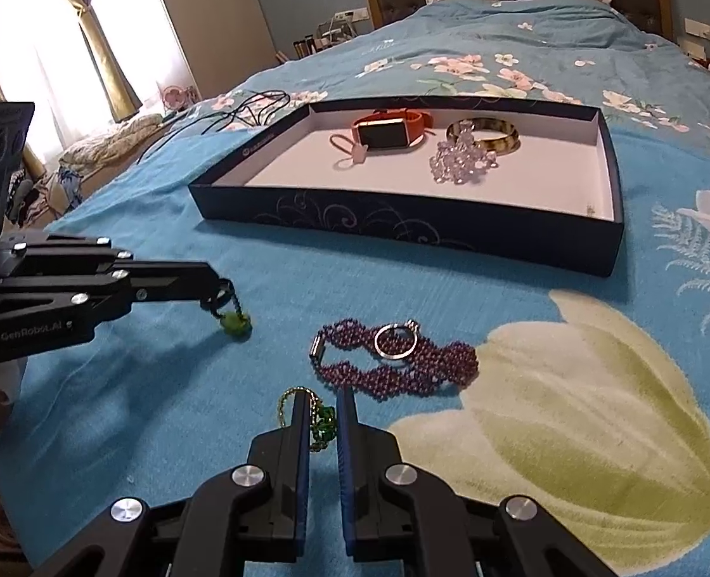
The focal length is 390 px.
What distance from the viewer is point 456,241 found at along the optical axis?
0.200 meters

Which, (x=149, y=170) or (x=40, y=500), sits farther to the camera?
(x=149, y=170)

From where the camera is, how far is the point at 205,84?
2218 millimetres

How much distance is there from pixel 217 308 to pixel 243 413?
68mm

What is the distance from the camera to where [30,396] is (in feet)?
0.602

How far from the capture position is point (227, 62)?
2.292 m

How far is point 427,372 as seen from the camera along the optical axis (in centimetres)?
14.7

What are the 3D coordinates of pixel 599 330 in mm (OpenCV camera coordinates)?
(107, 17, 145)

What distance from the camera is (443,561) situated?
0.054m

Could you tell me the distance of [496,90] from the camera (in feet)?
1.809

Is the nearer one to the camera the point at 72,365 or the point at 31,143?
the point at 72,365

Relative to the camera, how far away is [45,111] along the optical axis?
1.644 m

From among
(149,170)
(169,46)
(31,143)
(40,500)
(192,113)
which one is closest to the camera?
(40,500)

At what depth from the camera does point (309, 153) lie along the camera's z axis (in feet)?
1.147

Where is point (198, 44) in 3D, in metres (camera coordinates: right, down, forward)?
(-0.991, -1.641, 2.058)

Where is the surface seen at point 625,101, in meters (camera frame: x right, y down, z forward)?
(0.574, -0.393, 0.601)

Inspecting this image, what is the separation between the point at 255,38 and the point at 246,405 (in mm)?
3036

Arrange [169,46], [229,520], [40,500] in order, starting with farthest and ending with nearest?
[169,46]
[40,500]
[229,520]

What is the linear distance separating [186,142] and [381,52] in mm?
734

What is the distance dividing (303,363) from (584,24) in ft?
6.002

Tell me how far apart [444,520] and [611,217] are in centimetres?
19.6

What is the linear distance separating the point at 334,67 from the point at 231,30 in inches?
70.32
